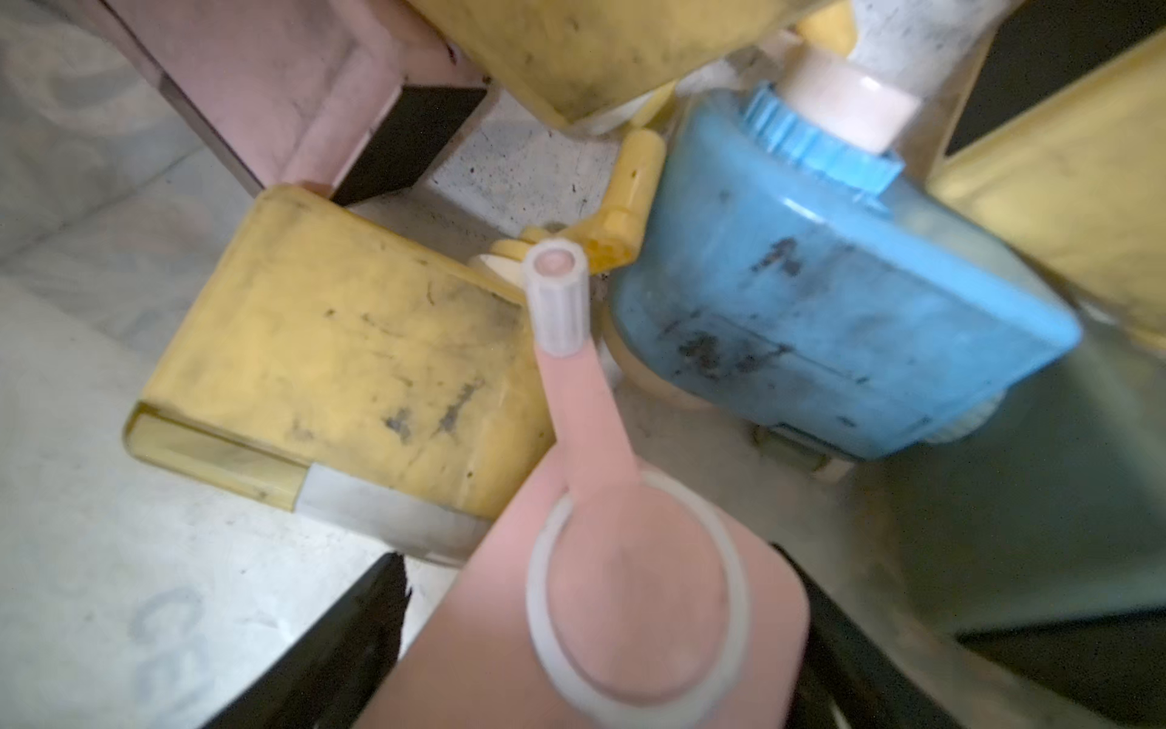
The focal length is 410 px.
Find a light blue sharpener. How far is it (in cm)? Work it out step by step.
Location: (815, 299)
Edge pixels: (656, 198), (1004, 391)
Size in the image = sqrt((1004 - 656)**2 + (391 - 198)**2) = 398 px
Actual size ~ 8.3 cm
Distance from the camera = focal length * actual size / size in the image = 410 * 8.3 / 398 = 8.6 cm
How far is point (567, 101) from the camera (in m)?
0.094
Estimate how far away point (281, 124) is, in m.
0.094
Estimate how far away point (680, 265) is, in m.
0.091
